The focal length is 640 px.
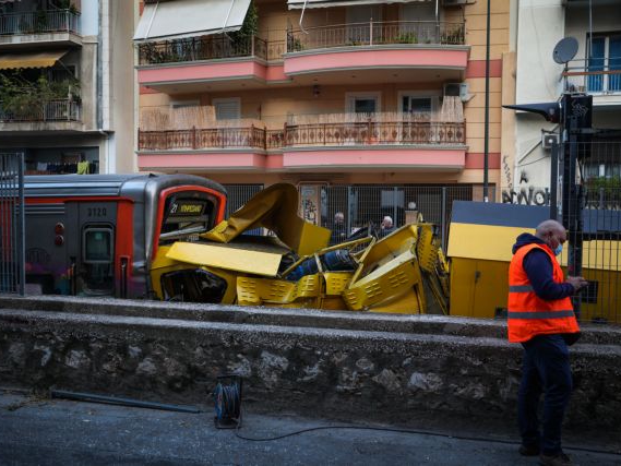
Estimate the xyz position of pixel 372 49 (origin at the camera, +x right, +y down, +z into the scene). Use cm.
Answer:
(196, -579, 2035)

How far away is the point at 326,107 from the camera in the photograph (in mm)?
22841

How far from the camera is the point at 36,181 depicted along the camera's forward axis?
27.5ft

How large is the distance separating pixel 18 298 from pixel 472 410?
4.26m

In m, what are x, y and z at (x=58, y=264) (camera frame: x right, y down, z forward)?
(-3.22, 0.40, 8.16)

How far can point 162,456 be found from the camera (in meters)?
4.41

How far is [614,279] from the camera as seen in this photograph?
18.7 feet

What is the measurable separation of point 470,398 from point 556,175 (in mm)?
1947

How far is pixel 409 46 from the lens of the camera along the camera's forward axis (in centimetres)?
2012

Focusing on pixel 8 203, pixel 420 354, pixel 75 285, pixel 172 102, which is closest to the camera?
pixel 420 354

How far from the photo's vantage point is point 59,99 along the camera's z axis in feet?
77.9

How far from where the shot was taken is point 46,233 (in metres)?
8.20

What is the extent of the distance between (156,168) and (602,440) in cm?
2041

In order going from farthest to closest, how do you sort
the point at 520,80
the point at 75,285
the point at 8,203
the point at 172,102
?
the point at 172,102, the point at 520,80, the point at 75,285, the point at 8,203

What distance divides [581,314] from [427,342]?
1.49m

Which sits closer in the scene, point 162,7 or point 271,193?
point 271,193

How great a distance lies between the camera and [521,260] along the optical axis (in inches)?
173

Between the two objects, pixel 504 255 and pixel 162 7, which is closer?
pixel 504 255

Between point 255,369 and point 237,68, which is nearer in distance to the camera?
point 255,369

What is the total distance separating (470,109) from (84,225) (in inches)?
625

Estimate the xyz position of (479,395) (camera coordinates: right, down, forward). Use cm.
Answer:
(125, 121, 479)

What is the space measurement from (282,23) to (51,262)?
671 inches

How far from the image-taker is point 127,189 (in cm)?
793
